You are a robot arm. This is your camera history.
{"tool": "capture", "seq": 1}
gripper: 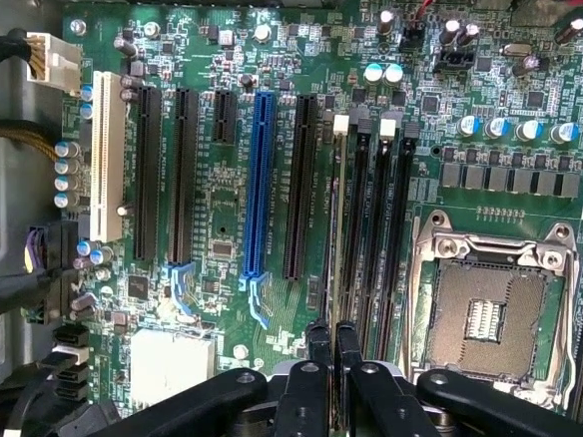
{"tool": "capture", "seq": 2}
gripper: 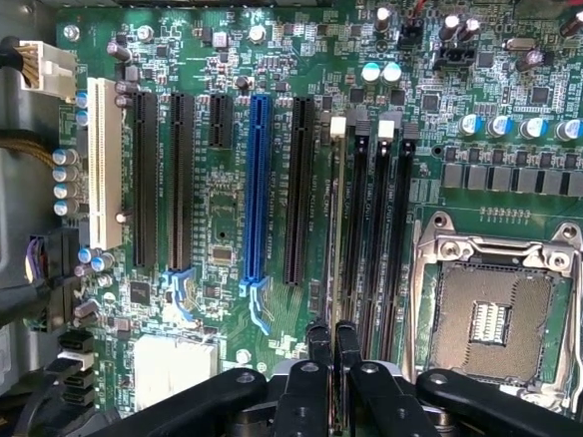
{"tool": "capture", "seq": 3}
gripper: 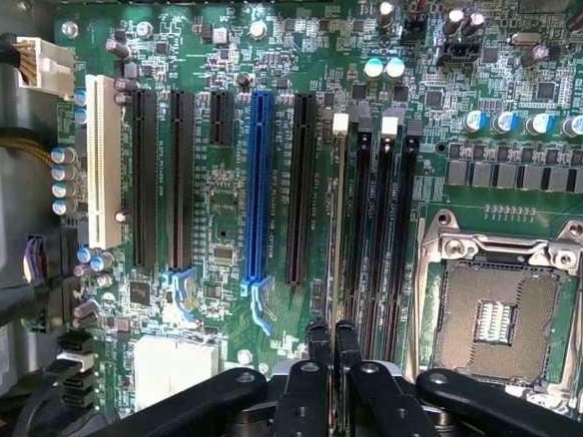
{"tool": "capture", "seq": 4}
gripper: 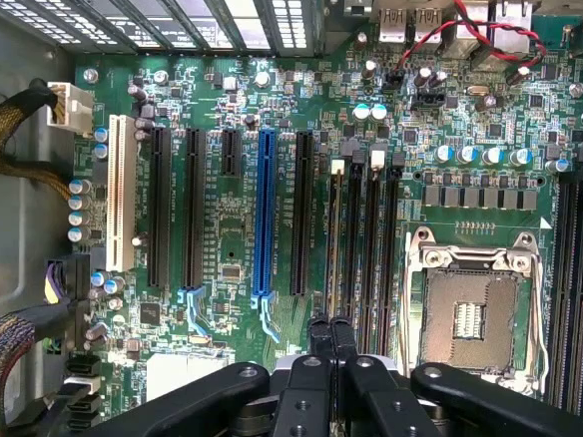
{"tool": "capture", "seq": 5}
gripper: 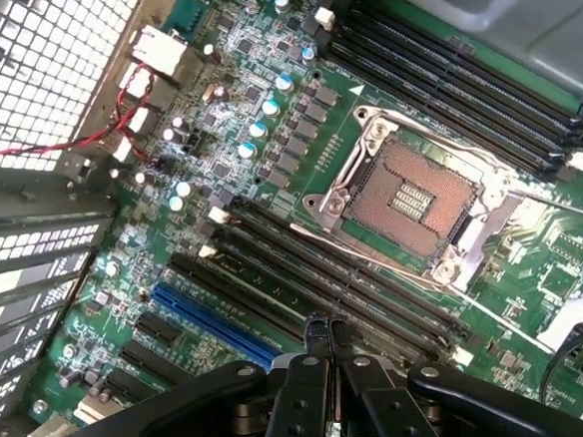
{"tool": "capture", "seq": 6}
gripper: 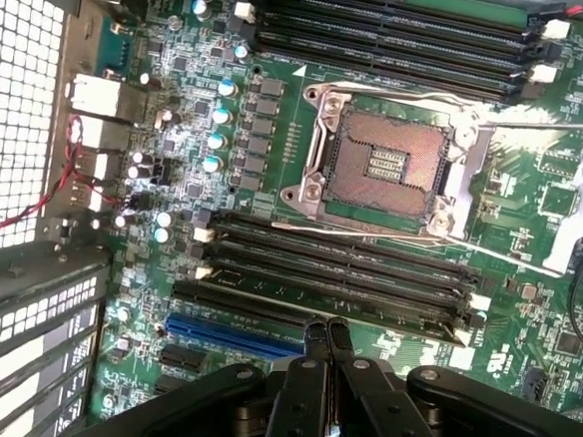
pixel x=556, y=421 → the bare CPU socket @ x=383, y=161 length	14.9 cm.
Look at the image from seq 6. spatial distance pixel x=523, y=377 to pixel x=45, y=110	28.2 cm.
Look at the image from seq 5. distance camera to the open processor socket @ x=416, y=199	21.4 cm.
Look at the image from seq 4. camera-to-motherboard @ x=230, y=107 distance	22.1 cm.
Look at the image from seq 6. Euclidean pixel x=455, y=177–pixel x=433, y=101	4.1 cm.
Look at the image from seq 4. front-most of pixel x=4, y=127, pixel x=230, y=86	Pixel x=4, y=127.
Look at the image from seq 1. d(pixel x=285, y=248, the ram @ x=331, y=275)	2.7 cm.
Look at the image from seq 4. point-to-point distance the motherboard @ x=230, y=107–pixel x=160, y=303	12.1 cm.
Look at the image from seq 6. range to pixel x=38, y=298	17.9 cm.
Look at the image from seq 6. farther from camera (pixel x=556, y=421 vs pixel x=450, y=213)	Pixel x=450, y=213.
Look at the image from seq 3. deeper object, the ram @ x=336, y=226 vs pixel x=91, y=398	Pixel x=91, y=398.
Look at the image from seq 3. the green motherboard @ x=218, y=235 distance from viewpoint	20.4 cm.
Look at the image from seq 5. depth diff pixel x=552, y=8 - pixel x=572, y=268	-4.9 cm.
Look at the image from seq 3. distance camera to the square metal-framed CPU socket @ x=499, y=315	18.0 cm.
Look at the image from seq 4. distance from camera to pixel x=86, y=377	23.2 cm.
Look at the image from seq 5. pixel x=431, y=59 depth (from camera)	20.5 cm.
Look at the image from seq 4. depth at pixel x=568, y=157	20.9 cm.
